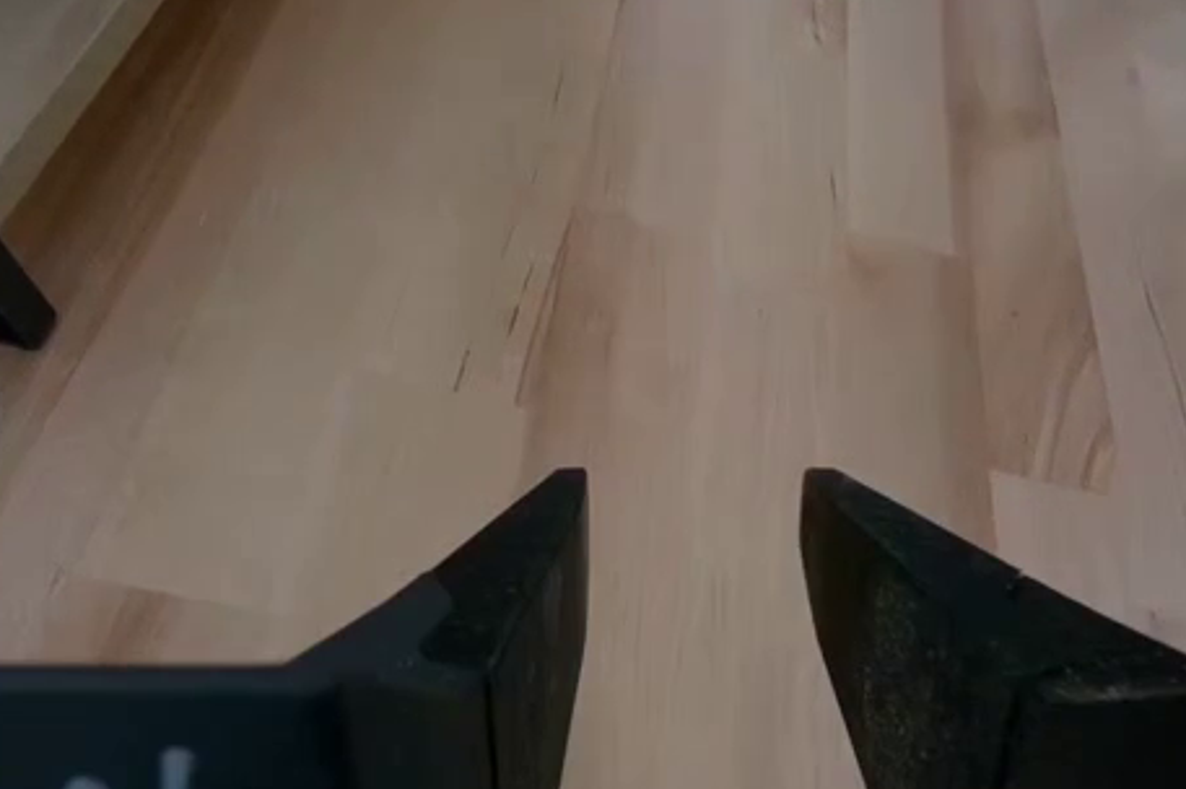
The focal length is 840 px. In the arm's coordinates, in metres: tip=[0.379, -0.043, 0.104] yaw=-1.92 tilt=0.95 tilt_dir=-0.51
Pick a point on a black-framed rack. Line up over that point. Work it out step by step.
Black-framed rack: pixel (6, 312)
Spot straight below the gripper: (575, 698)
Offset right in the picture ~ -0.140 m
Offset up in the picture ~ 0.072 m
Picture right, in the arm's axes = (cos(yaw), sin(yaw)) = (cos(-1.92), sin(-1.92)) = (-0.342, -0.940)
Picture up, in the arm's axes = (-sin(yaw), cos(yaw)) = (0.940, -0.342)
Move = offset right * picture right + offset up * picture up = -0.140 * (-0.342, -0.940) + 0.072 * (0.940, -0.342) = (0.116, 0.107) m
New position = tip + move = (0.379, -0.043) + (0.116, 0.107) = (0.495, 0.064) m
Distance to move = sqrt(0.116**2 + 0.107**2) = 0.158 m
Lined up before the move (within 0.02 m)? 0.158 >= 0.02, so no
